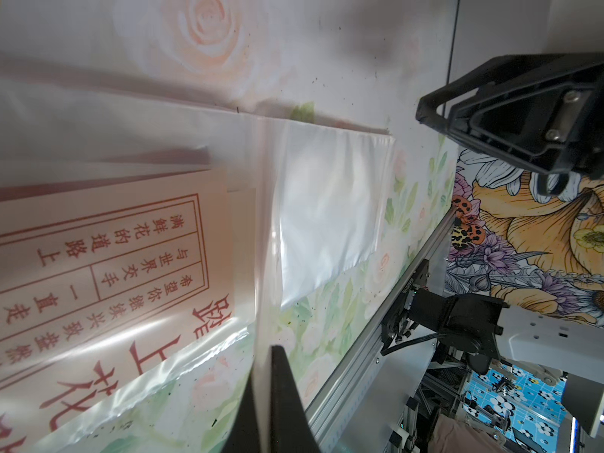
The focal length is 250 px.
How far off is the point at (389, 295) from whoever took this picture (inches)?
19.1

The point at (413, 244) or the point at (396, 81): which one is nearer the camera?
point at (396, 81)

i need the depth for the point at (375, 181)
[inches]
12.2

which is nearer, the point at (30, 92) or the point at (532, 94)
point at (30, 92)

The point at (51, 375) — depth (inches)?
3.8

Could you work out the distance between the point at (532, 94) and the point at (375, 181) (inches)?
5.8

